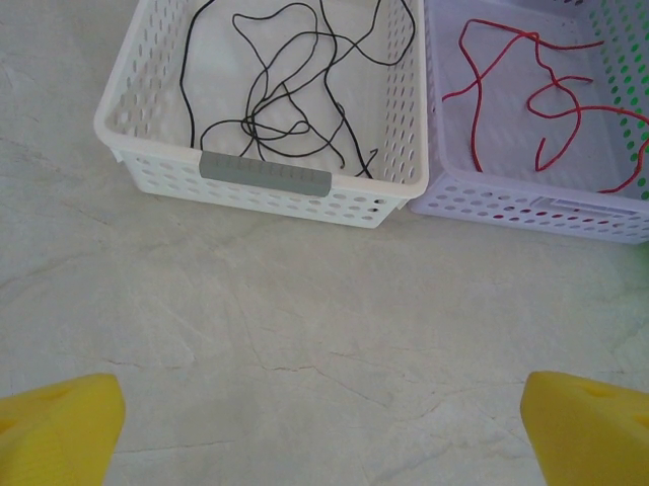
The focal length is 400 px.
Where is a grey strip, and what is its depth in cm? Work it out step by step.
Position in the image: (233, 169)
Edge pixels: (200, 164), (330, 185)
Size in the image = √((330 − 200)² + (185 − 164)²) = 132 px
Real size ≈ 7.8 cm
Distance from the camera = focal length × real size / size in the image = 400 × 7.8 / 132 = 23.6 cm
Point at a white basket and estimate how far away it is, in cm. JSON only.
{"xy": [140, 118], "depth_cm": 28.9}
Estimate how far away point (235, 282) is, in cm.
29.6
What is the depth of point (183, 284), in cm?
28.9
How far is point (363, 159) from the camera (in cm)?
35.5
